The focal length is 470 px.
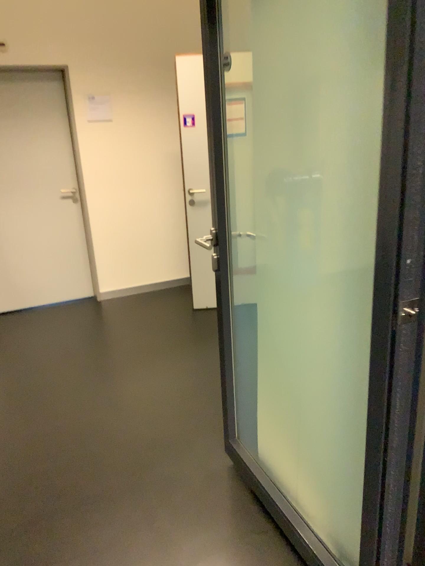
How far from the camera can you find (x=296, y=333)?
1589mm

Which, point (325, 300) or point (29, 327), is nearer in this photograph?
point (325, 300)

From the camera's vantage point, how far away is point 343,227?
50.2 inches

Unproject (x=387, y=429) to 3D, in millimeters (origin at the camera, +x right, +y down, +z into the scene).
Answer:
(401, 347, 1081)

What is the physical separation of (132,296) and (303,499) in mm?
3002

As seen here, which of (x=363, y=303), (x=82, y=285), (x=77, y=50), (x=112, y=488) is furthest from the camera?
(x=82, y=285)

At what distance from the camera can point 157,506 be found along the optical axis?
1.90 m

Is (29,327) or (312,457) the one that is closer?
(312,457)

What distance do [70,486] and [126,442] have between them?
346 mm

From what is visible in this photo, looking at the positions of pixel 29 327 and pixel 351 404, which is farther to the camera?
pixel 29 327

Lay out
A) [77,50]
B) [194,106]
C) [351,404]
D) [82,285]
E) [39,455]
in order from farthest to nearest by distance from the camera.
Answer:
[82,285], [77,50], [194,106], [39,455], [351,404]

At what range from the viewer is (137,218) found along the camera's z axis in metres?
4.40

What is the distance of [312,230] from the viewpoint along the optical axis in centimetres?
141

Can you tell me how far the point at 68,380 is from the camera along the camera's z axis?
296 centimetres

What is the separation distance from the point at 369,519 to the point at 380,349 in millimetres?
482

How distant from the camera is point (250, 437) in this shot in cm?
192

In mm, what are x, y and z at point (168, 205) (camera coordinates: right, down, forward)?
(-410, -674, 4488)

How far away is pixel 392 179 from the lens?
3.02 feet

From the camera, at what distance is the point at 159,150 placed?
14.2 ft

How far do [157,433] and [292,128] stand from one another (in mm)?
1643

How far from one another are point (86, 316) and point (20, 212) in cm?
107

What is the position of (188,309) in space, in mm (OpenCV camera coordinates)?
(-200, 280, 4051)

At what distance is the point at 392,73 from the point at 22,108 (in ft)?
12.1
